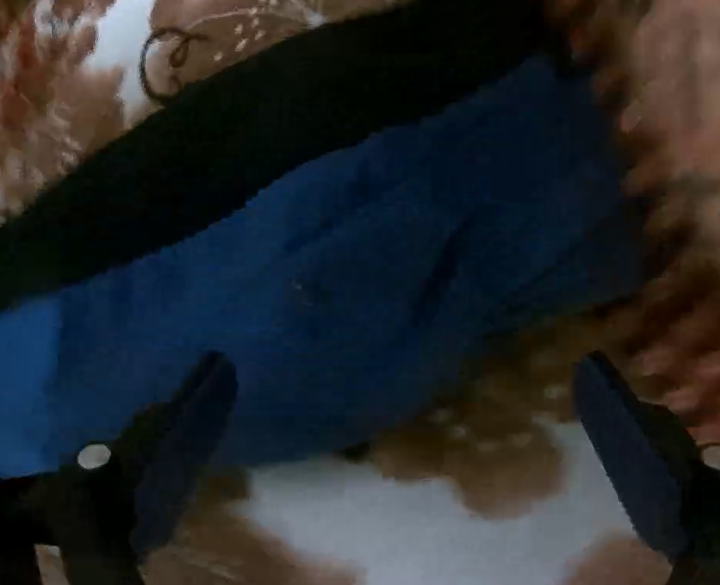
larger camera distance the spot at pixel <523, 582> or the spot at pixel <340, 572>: The spot at pixel <340, 572>.
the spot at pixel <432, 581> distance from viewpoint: 14.7 cm.
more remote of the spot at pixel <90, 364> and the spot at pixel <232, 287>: The spot at pixel <90, 364>.
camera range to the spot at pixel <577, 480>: 12.9 cm.
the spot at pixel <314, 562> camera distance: 16.6 cm.
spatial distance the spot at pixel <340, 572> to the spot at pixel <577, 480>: 9.4 cm.
